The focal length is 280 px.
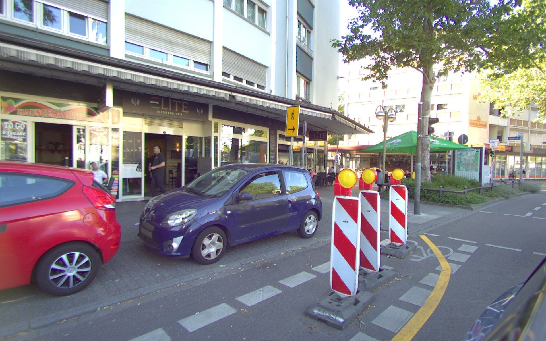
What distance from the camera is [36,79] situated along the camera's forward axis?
738cm

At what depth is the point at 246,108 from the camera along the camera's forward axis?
1187 centimetres

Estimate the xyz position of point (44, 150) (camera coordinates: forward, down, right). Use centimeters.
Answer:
(1178, -68, -940)

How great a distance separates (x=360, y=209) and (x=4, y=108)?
10.2 meters

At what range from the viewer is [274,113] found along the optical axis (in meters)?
12.5

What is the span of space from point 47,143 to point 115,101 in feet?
19.1

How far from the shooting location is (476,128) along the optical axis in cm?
2945

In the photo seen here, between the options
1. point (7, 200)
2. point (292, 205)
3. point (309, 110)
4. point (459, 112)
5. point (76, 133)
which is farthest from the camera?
point (459, 112)

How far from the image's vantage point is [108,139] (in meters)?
8.52

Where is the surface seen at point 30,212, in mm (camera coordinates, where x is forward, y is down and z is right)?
(2944, 457, -2493)

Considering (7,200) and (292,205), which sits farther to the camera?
(292,205)

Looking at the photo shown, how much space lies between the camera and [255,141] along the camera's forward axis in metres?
13.3

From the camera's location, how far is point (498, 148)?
27.1 meters

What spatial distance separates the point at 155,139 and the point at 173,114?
945 centimetres

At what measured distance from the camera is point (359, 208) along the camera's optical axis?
31.0 feet

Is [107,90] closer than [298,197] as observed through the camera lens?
No

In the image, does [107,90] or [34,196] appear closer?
[34,196]

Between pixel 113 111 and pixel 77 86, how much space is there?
1.07 meters

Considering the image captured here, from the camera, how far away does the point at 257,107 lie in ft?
37.6

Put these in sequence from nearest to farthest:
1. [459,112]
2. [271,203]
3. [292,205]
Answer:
[271,203] < [292,205] < [459,112]

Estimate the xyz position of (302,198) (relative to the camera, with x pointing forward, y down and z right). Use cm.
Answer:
(562, 61, 66)

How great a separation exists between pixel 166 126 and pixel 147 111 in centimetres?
123

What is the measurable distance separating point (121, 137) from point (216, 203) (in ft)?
21.9
